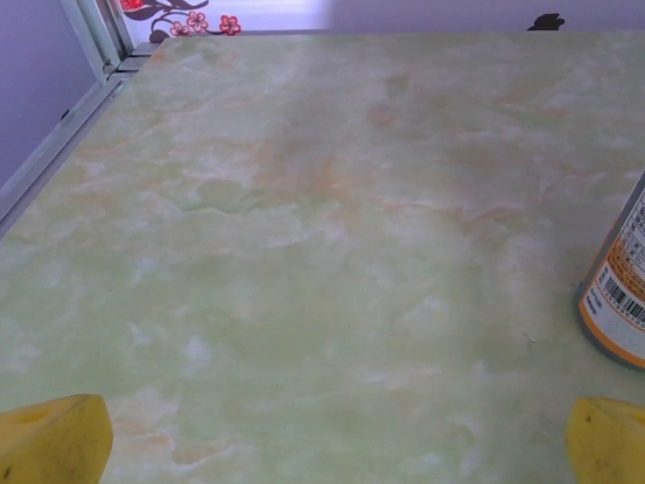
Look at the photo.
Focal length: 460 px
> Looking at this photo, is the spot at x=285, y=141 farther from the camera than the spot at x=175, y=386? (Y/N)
Y.
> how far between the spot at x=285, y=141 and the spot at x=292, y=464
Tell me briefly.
My estimate is 19.7 cm.
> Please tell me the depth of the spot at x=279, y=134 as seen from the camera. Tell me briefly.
It's about 30.1 cm away.
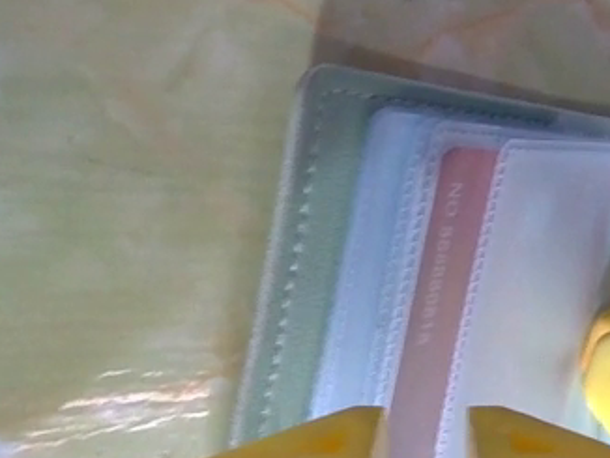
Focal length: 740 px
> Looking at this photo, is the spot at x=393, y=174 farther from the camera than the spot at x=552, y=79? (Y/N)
N.
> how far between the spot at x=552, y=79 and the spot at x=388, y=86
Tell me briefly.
My estimate is 4.4 cm.
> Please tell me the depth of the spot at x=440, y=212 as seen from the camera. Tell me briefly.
It's about 11.7 cm away.
